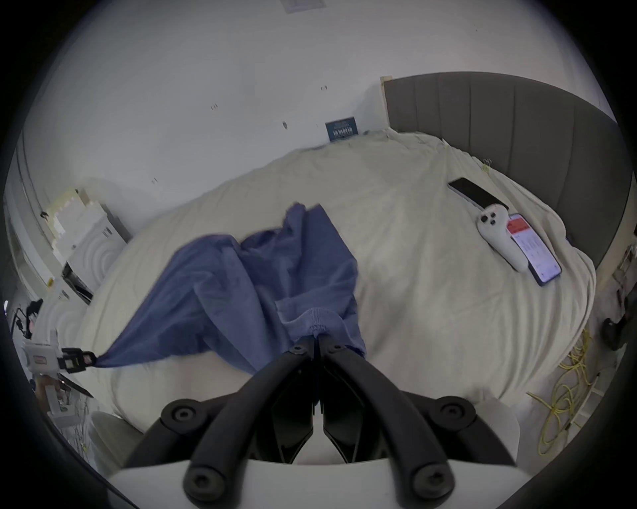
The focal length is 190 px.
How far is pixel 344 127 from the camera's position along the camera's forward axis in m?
0.95

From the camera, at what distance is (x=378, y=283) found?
26.2 centimetres

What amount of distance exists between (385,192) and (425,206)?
0.340 feet

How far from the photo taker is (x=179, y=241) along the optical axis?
56.1cm

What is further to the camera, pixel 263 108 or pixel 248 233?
pixel 263 108

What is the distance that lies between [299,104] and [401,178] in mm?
827

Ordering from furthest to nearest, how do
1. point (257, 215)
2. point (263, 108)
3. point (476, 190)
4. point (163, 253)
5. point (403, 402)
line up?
point (263, 108)
point (163, 253)
point (257, 215)
point (476, 190)
point (403, 402)

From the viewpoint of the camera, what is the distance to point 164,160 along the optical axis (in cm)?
85.9

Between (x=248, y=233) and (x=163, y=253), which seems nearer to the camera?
(x=248, y=233)

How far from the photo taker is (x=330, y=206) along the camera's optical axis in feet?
1.38

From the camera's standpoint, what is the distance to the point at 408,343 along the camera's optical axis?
0.643 feet

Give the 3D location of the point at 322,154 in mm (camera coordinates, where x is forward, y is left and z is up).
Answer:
(752, -17, 440)

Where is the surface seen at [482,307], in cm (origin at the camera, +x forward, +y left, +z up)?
(18.6, -22.2, -7.1)

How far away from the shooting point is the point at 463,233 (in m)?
0.27

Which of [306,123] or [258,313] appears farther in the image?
[306,123]

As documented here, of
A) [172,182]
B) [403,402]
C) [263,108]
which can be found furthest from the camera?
[172,182]

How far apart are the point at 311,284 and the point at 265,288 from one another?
0.07m

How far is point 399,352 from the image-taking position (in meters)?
0.19

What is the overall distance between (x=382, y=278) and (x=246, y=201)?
53.2cm

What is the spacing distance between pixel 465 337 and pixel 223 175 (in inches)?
51.87

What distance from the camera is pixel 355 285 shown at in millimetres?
263

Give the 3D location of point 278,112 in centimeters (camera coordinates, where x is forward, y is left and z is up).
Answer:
(84.8, 22.8, 79.9)

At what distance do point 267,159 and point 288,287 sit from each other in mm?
1011
